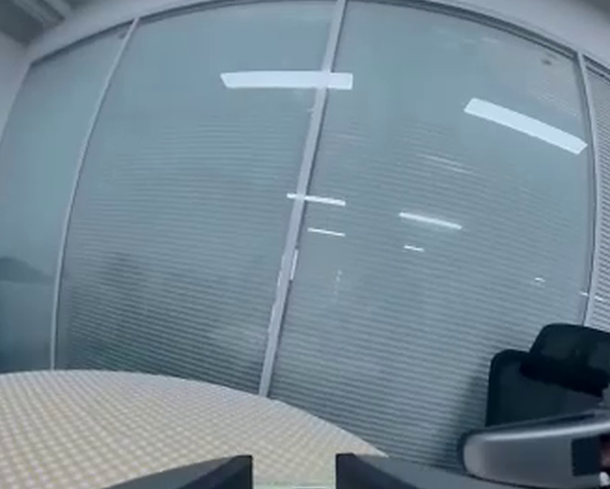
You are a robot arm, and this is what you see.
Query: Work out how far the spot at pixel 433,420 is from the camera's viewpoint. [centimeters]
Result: 76.8 cm
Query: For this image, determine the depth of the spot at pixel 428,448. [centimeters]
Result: 74.6 cm
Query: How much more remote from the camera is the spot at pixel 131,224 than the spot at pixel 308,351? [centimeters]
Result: 18.0 cm
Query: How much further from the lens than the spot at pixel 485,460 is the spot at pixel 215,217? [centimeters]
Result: 90.4 cm
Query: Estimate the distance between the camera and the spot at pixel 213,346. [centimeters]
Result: 91.0 cm
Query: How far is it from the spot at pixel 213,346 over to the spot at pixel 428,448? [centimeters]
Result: 83.8 cm
